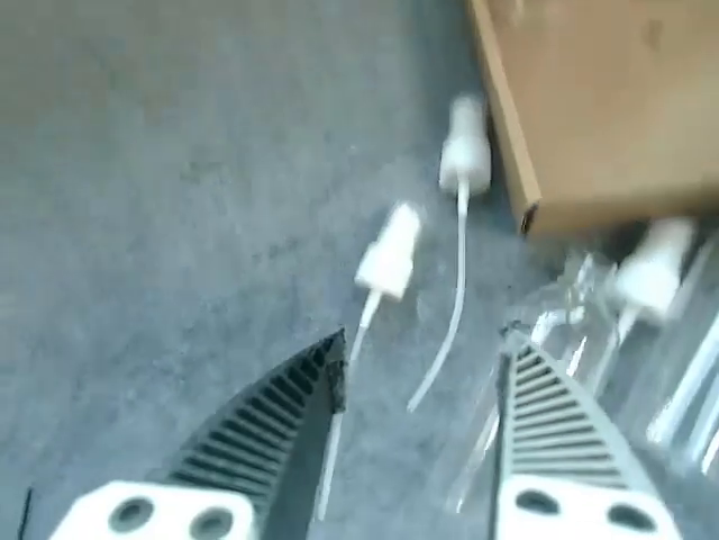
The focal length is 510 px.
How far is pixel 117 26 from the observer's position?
31.3cm

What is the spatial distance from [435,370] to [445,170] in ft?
0.29

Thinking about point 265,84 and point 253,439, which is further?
point 265,84

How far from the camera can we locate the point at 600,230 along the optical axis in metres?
0.22

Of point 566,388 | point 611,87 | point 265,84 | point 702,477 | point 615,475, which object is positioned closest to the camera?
point 615,475

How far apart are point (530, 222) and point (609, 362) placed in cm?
6.6

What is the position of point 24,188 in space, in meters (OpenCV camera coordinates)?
(-0.193, -0.047, 0.294)

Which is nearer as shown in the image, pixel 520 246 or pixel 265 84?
pixel 520 246

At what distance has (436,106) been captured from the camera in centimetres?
25.3

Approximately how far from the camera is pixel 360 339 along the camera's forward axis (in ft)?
0.76

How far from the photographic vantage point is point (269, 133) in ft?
0.88

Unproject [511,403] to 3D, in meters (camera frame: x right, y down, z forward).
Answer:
(0.030, 0.026, 0.100)

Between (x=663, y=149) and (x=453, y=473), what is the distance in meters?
0.17

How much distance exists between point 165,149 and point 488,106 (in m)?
0.17

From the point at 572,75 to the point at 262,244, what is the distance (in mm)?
169

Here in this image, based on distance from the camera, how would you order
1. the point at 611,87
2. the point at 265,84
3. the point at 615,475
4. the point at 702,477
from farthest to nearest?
the point at 265,84, the point at 611,87, the point at 702,477, the point at 615,475

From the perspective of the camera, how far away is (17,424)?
25.8cm

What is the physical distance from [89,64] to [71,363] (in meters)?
0.18

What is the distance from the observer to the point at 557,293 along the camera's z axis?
0.712 ft

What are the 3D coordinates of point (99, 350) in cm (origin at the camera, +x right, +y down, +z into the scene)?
(-13.1, 4.1, 25.7)

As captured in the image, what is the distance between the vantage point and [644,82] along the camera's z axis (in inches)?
9.16

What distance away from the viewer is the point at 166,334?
251mm

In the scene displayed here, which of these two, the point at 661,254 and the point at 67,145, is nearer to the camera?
the point at 661,254
